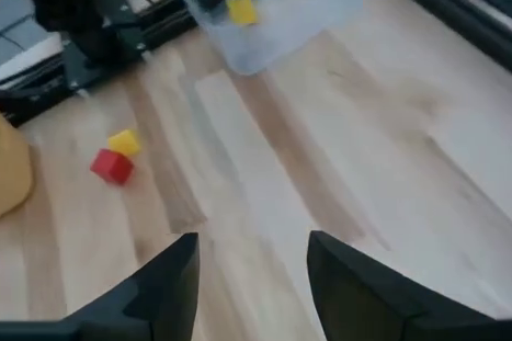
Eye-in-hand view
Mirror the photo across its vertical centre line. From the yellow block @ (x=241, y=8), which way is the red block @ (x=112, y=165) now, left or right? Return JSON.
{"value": "right"}
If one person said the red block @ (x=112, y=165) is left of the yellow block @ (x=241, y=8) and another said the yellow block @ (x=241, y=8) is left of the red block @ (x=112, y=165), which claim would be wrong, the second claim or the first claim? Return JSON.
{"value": "the second claim"}
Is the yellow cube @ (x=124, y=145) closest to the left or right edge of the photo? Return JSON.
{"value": "left"}
